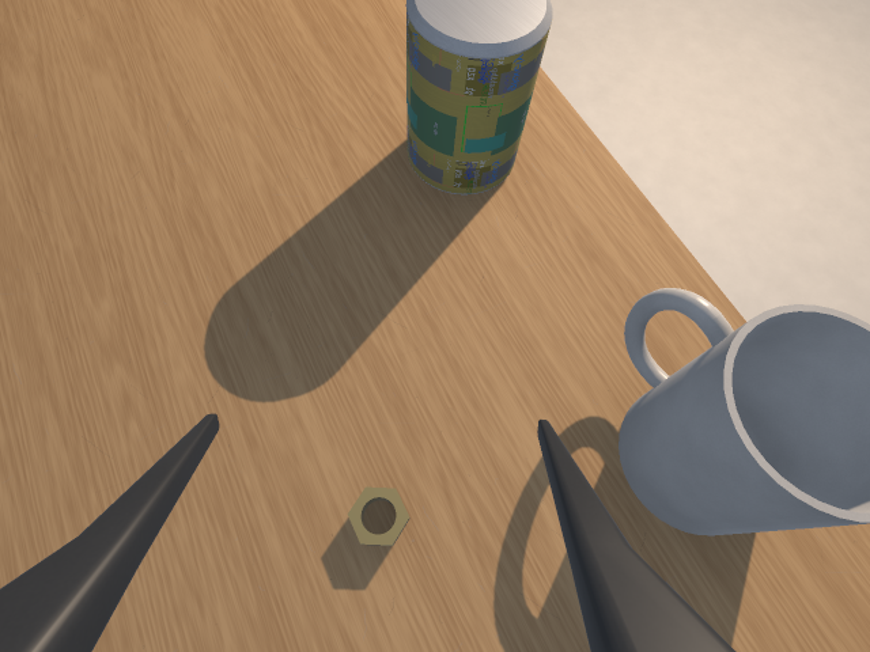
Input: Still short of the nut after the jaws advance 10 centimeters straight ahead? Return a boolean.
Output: false
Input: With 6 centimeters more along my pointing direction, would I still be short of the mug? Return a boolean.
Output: true
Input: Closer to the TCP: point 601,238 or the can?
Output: the can
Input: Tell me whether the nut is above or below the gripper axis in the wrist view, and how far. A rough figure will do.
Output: down by 10 centimeters
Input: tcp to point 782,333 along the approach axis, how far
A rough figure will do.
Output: roughly 8 centimeters
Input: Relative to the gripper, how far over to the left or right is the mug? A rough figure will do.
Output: right by 19 centimeters
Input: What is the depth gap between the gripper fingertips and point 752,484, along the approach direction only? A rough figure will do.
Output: roughly 3 centimeters
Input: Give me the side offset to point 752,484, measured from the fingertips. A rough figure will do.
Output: right by 13 centimeters
